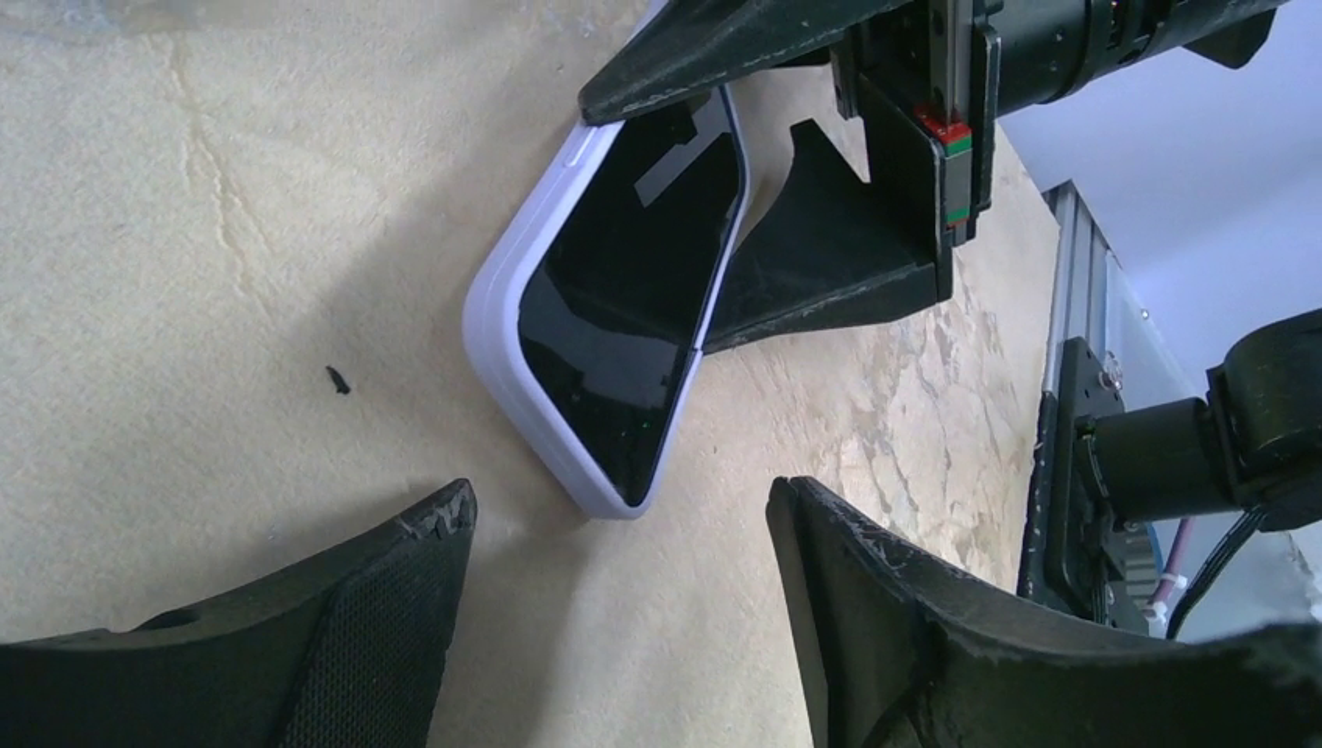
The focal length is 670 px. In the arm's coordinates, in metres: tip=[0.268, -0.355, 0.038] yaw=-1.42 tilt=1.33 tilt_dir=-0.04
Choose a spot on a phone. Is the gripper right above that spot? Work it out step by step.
Phone: pixel (590, 303)
Spot straight below the gripper: (614, 501)
Error right in the picture: about -0.018 m
Error up in the picture: about 0.039 m
Picture right, in the arm's axes = (cos(yaw), sin(yaw)) = (cos(-1.42), sin(-1.42)) = (0.150, -0.989)
Picture up, in the arm's axes = (-sin(yaw), cos(yaw)) = (0.989, 0.150)
Move = error right * picture right + error up * picture up = -0.018 * (0.150, -0.989) + 0.039 * (0.989, 0.150) = (0.036, 0.024) m
Goal = tip + move = (0.268, -0.355) + (0.036, 0.024) = (0.304, -0.331) m
Distance to move = sqrt(0.036^2 + 0.024^2) = 0.043 m
Lined up (within 0.02 m)? 0.043 >= 0.02, so no
